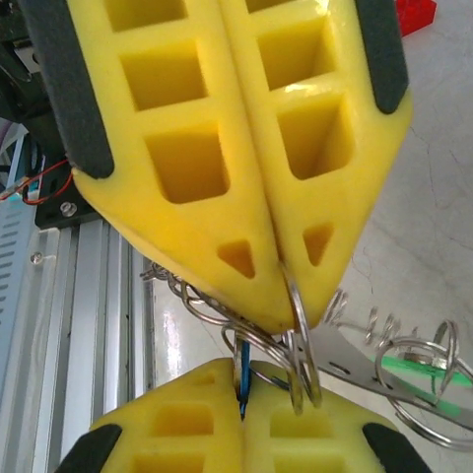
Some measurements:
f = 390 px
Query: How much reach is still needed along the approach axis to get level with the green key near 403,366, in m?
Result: In the gripper's forward direction, the gap from the tips to the green key near 403,366 measures 0.101m.
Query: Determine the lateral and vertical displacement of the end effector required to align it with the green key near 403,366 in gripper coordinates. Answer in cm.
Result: Aligning the claw with the green key near 403,366 in the gripper's frame takes 9.6cm to the right and 9.4cm down.
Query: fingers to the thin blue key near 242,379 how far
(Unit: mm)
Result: The distance from the fingertips to the thin blue key near 242,379 is 16mm.
